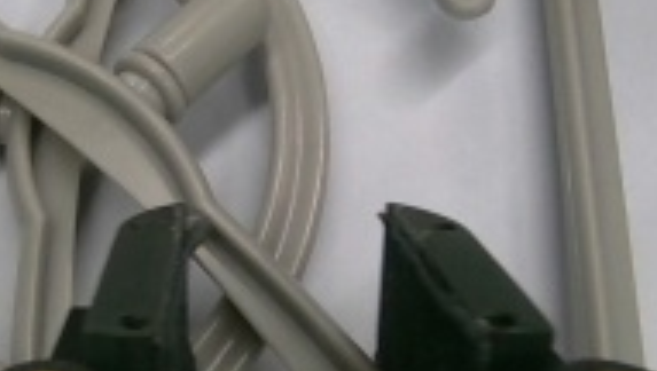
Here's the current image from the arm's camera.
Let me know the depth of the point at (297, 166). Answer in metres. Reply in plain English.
The estimated depth of the point at (297, 166) from the camera is 0.111 metres.
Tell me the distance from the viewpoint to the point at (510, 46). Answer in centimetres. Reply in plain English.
In camera coordinates, the point at (510, 46) has a depth of 16.0 centimetres.
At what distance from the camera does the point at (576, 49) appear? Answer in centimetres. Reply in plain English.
Seen from the camera, the point at (576, 49) lies at a depth of 15.6 centimetres.
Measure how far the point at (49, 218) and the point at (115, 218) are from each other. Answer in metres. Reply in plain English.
Between the point at (49, 218) and the point at (115, 218), the distance is 0.012 metres.
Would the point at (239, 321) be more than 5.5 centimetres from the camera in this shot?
yes
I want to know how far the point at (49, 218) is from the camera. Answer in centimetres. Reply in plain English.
The point at (49, 218) appears at a camera distance of 9.3 centimetres.
